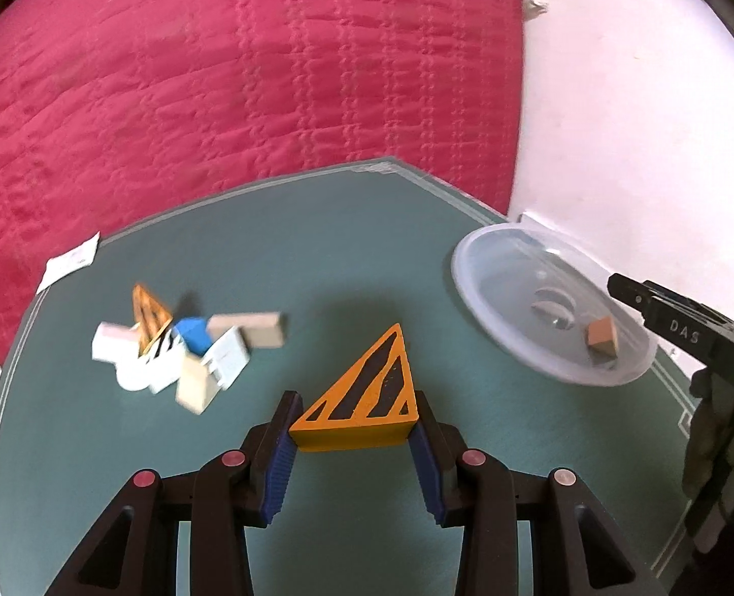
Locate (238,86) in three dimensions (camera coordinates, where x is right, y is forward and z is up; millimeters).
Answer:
(-235, 459, 405)

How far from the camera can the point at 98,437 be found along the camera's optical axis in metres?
0.16

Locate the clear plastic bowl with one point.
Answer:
(487, 290)

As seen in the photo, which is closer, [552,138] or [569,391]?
[569,391]

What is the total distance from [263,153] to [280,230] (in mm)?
276

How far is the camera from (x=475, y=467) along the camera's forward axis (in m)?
0.07

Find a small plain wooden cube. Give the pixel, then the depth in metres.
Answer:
[602, 335], 0.227 metres

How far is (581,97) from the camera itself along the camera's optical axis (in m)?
0.58

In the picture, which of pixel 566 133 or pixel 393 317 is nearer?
pixel 393 317

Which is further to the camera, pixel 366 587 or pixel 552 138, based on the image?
pixel 552 138

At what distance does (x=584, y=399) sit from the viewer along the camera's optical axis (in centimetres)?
19.3

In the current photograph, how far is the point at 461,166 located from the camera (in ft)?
2.59

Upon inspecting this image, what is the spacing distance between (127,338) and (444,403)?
25.7 centimetres

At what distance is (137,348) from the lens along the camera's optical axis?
20.2 centimetres

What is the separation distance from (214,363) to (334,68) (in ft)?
2.00

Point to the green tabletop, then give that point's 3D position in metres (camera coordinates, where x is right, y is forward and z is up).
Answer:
(304, 245), at (-0.073, 0.362, 0.063)

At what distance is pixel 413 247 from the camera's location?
1.164 ft

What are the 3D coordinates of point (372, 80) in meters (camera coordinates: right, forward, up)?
(0.015, 0.563, 0.473)

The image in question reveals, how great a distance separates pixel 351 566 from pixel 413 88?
2.648ft

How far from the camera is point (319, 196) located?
1.570 ft
